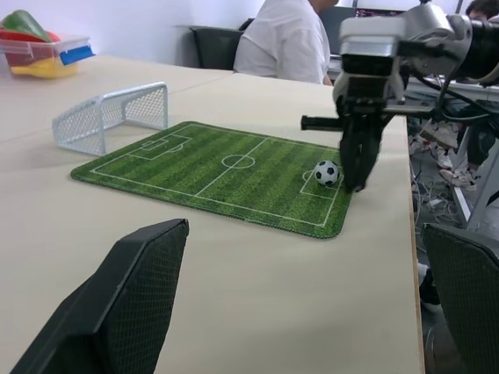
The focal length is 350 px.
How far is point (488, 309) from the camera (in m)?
0.07
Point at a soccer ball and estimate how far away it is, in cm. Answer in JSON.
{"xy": [327, 171], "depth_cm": 31.5}
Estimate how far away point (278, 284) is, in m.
0.20
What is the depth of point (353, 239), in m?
0.25
